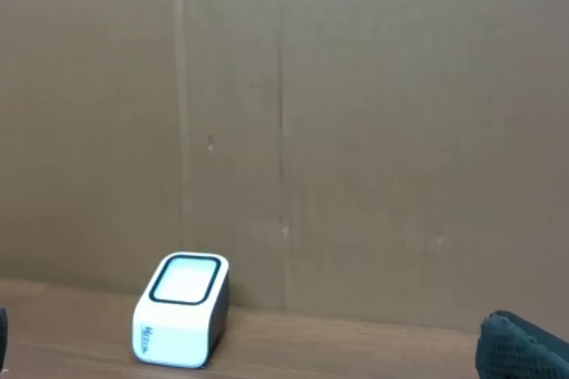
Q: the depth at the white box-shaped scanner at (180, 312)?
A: About 550 mm.
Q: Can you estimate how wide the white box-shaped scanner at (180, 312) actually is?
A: About 105 mm.
